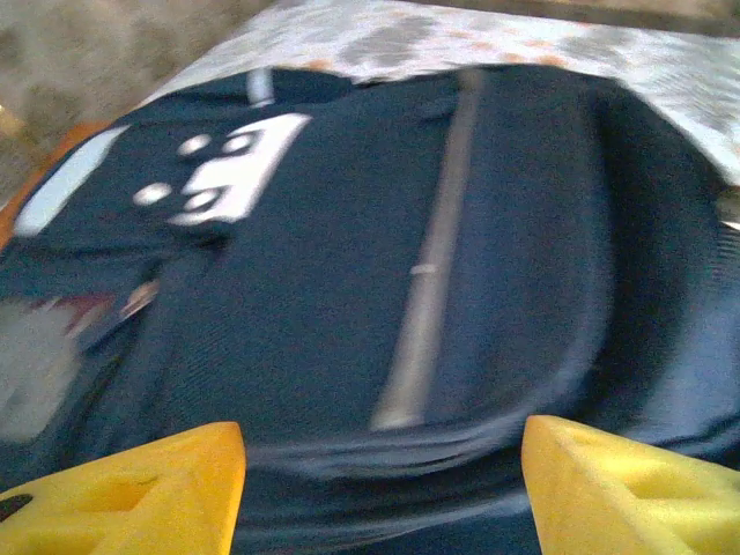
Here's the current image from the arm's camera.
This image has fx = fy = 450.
In this picture, how far from the camera is pixel (x=198, y=110)? (in meters) Format: JSON
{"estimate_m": 0.36}
Who is nearer to the camera, pixel (x=417, y=51) or pixel (x=45, y=264)? Format: JSON
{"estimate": "pixel (x=45, y=264)"}
Distance of pixel (x=695, y=41) from the lens? (in meters) Format: JSON
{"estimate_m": 0.45}
From where this photo was taken, how far away is pixel (x=330, y=267)? (in meters) Format: JSON
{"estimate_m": 0.19}
